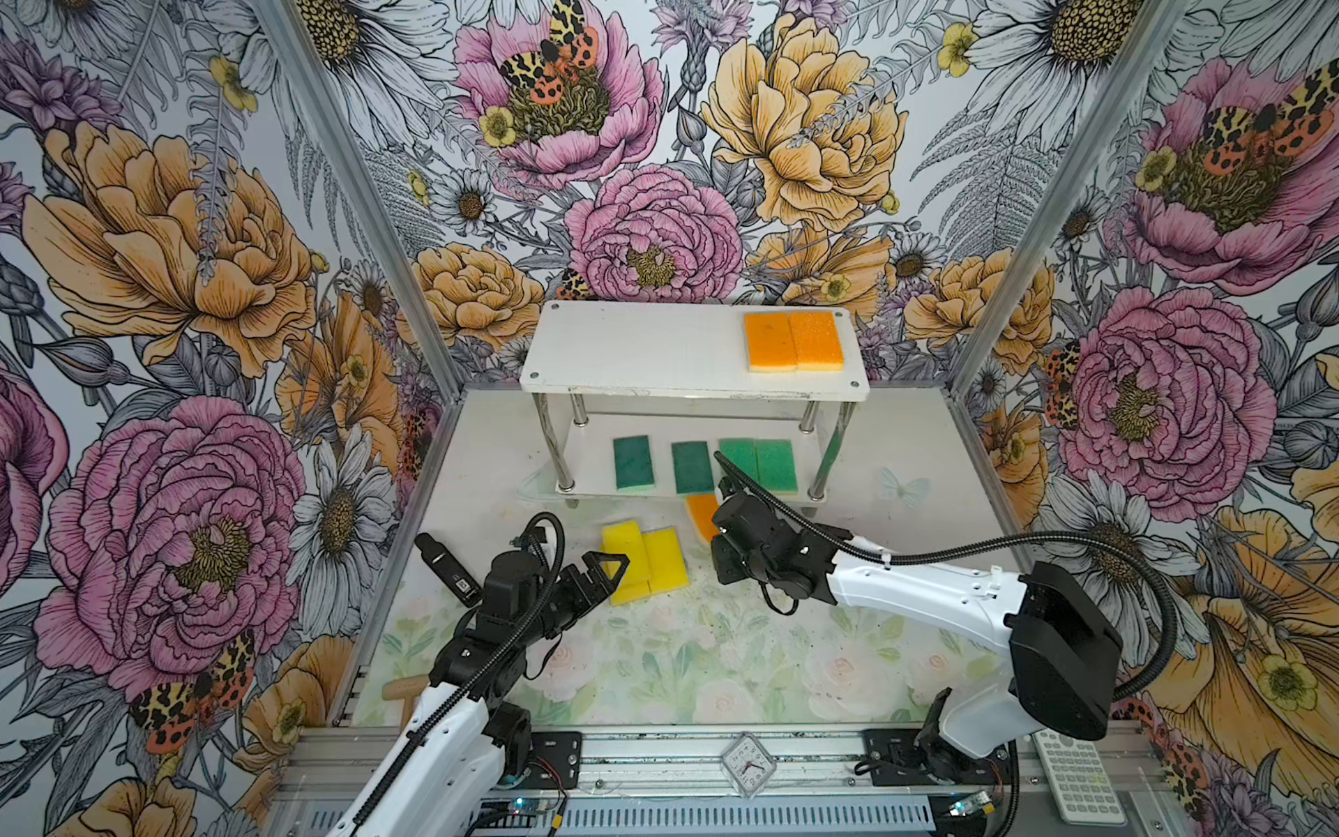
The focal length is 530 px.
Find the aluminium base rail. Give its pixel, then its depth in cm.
(636, 783), 74.4 cm
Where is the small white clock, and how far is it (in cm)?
(745, 763), 73.5 cm
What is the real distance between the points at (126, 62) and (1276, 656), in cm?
140.2
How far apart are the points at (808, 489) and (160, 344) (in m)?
0.91
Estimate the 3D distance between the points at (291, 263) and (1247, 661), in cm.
136.1
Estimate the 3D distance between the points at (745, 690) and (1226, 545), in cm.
65.6
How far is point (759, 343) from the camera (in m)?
0.79
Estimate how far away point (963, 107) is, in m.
0.85
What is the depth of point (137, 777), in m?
0.55
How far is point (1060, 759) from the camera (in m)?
0.74
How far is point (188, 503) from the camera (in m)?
0.61
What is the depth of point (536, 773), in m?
0.74
